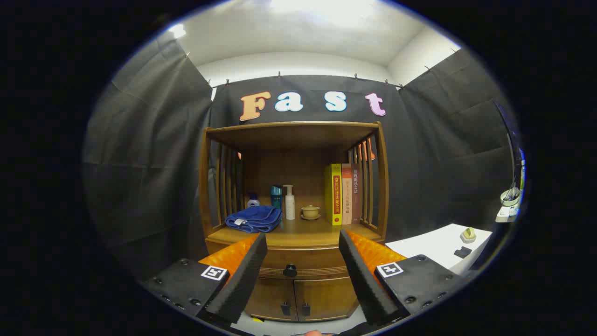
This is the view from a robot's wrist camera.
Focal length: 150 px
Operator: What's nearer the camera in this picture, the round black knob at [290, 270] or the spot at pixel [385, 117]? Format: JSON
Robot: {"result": "round black knob at [290, 270]"}
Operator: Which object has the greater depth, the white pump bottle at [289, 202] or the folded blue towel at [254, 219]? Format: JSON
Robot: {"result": "white pump bottle"}
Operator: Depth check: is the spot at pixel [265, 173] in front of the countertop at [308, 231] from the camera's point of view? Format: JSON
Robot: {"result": false}
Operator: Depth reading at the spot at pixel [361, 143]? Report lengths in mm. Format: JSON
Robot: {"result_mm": 582}
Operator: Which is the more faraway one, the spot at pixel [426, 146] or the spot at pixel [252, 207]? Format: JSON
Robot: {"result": "spot at pixel [426, 146]"}
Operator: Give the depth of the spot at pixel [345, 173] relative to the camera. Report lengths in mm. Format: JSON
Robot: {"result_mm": 595}
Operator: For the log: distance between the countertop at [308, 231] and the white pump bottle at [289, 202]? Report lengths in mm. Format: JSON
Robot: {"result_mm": 212}
